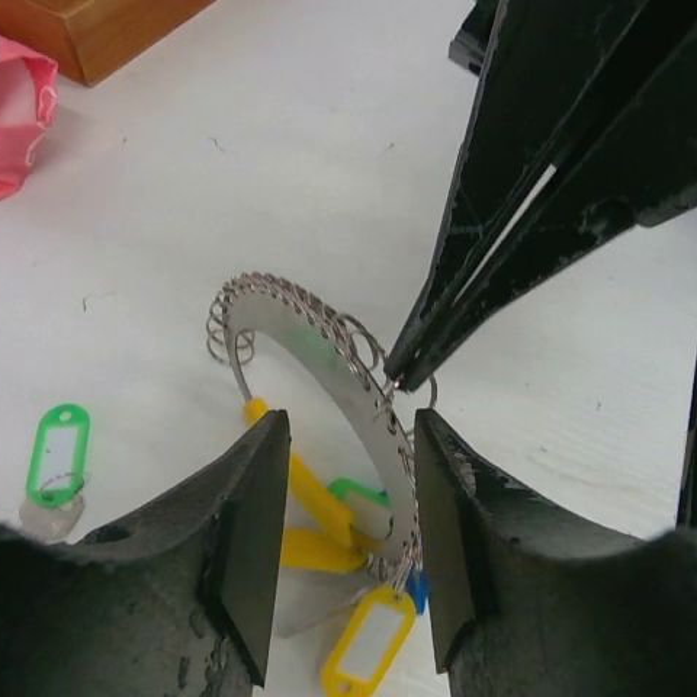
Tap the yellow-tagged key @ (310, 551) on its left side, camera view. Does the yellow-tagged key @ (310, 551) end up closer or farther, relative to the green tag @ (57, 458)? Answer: farther
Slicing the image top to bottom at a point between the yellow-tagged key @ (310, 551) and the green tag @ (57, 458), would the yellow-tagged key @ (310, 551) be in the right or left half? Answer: right
